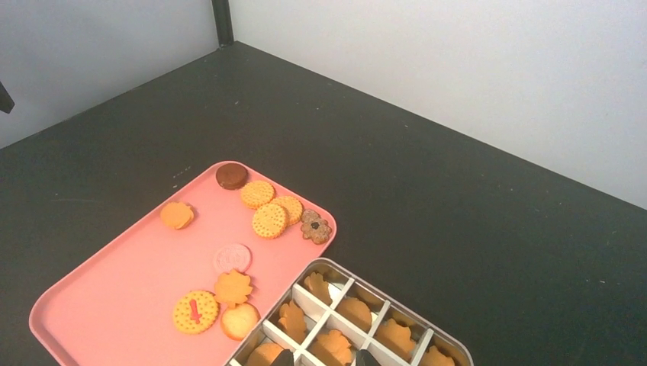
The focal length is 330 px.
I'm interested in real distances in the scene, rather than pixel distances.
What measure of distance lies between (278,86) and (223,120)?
152 millimetres

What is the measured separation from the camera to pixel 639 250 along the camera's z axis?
0.450 m

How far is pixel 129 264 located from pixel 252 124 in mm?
307

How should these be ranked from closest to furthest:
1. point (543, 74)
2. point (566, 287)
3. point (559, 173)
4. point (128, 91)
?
1. point (566, 287)
2. point (543, 74)
3. point (559, 173)
4. point (128, 91)

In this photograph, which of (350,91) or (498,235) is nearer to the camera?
(498,235)

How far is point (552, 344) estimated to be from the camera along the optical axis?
35.9cm

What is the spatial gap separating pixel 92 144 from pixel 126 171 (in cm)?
9.9

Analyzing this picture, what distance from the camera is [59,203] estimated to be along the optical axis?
0.454m

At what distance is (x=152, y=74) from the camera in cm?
72.7

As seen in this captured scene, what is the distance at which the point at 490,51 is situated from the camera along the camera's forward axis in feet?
1.703

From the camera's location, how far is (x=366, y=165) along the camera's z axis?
537 mm

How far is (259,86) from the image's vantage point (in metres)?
0.686

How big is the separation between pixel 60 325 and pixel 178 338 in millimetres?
127

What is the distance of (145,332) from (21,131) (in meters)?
0.472

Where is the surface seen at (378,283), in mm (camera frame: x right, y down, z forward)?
(71, 120, 398)

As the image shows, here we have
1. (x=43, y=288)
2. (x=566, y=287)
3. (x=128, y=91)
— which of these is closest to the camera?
(x=43, y=288)

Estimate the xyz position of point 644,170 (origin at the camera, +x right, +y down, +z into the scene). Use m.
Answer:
(0.486, -0.020, 0.490)

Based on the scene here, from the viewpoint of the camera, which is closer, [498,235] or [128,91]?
[498,235]

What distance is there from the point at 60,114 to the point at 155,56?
0.222 metres

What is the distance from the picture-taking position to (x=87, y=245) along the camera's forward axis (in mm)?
412

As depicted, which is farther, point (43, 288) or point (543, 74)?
point (543, 74)

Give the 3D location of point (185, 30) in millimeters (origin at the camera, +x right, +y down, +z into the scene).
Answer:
(-307, -353, 752)

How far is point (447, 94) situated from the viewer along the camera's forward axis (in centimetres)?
60.2
